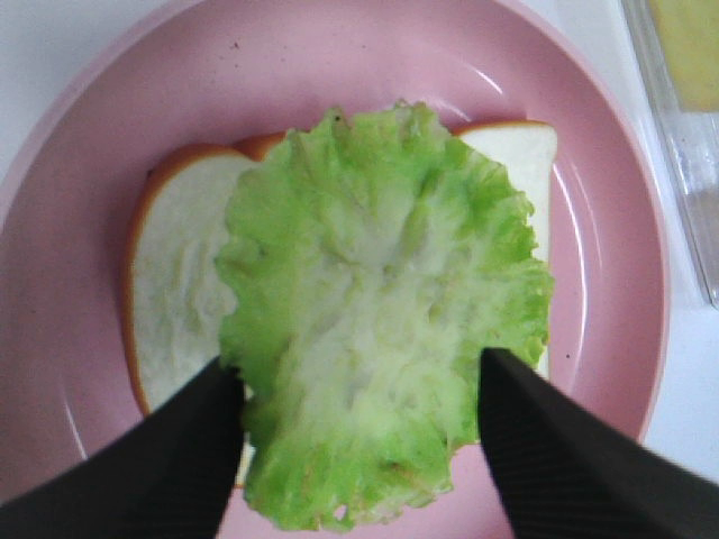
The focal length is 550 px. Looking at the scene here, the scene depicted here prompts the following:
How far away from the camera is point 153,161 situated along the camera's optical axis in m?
0.147

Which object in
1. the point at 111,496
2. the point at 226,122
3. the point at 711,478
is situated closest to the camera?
the point at 111,496

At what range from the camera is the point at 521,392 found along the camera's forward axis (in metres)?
0.096

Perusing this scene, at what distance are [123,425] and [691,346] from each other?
0.240 metres

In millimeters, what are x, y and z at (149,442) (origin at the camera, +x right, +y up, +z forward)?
(-31, -29, 82)

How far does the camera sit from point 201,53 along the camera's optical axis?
143mm

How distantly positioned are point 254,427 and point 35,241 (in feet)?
0.226

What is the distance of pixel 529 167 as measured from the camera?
0.176 m

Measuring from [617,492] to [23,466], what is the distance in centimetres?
12.8

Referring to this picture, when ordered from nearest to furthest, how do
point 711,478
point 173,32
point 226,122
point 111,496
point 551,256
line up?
1. point 111,496
2. point 173,32
3. point 226,122
4. point 551,256
5. point 711,478

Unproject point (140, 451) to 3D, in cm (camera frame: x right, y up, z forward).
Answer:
(-3.1, -3.0, 8.0)

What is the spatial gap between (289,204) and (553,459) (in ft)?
0.218

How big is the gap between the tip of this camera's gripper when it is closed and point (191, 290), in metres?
0.049

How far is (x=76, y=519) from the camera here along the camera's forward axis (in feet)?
0.207

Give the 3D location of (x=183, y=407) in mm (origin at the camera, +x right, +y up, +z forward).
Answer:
(-29, -27, 93)

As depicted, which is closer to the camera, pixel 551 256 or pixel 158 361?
pixel 158 361

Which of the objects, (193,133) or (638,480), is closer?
(638,480)

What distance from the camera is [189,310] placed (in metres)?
0.137

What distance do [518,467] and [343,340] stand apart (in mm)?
40

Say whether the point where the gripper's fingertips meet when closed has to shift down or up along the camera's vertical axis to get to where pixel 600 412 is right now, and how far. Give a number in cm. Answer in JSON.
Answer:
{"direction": "down", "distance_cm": 3.0}

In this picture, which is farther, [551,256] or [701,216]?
[701,216]

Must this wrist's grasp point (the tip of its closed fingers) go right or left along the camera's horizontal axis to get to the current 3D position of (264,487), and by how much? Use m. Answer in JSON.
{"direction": "left", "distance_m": 0.018}

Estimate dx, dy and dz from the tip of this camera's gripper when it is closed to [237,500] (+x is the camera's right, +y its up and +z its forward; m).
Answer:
(-0.036, -0.045, 0.047)

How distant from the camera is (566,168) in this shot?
19.4cm

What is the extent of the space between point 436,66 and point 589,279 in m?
0.097

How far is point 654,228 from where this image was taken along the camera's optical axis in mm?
191

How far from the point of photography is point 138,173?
146 millimetres
